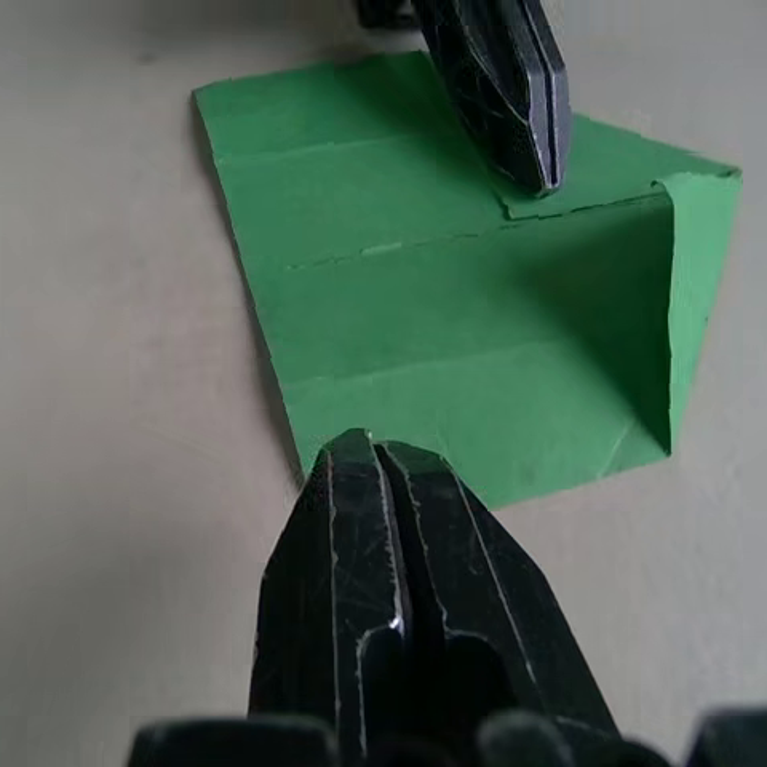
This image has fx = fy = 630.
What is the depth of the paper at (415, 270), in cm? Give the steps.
True size ≈ 12.1 cm
Endpoints: (234, 231), (701, 332)
Size in pixels = √((701 − 234)² + (332 − 231)²) = 478 px
Distance from the camera = focal length × true size ÷ size in pixels = 630 × 12.1 ÷ 478 = 15.9 cm
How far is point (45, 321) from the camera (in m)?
0.14
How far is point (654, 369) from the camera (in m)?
0.15
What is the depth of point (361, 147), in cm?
18.1
